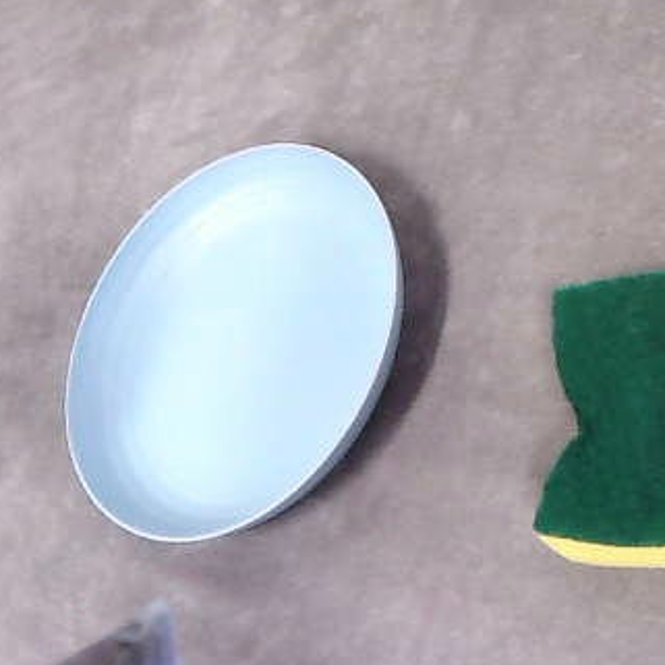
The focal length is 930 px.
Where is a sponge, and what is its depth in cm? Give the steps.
Pixel: (645, 419)
Endpoints: (636, 566), (639, 274)
Apparent size = sqrt((639 - 636)^2 + (566 - 274)^2) = 292 px
Physical size: about 10.4 cm
Distance = focal length * physical size / apparent size = 930 * 10.4 / 292 = 33.1 cm
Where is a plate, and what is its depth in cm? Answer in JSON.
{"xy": [237, 338], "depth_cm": 46.7}
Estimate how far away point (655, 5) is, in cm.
40.8
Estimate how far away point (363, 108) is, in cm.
47.8
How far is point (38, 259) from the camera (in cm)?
57.8
